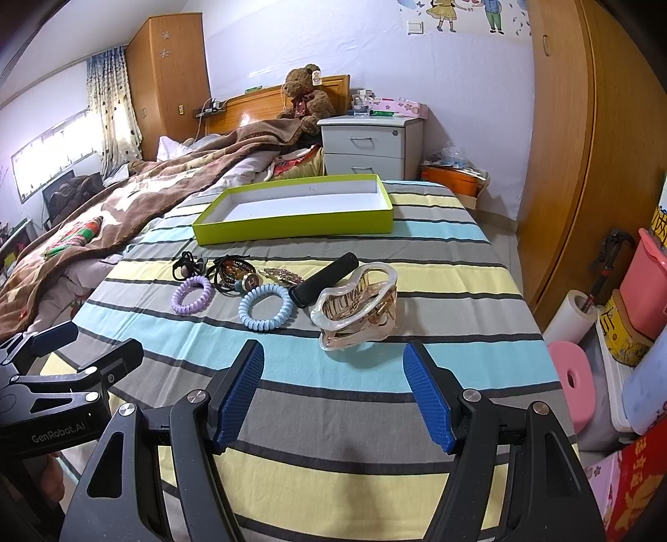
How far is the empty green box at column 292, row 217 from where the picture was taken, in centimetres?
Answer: Around 31.1 cm.
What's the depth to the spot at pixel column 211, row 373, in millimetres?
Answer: Around 182 mm.
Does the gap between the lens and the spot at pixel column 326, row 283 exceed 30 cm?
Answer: No.
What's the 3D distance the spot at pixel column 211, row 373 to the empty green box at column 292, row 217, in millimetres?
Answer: Around 207 mm.
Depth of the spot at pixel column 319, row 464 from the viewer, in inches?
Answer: Around 5.0 in.
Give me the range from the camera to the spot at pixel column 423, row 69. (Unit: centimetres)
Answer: Around 98.5 cm.
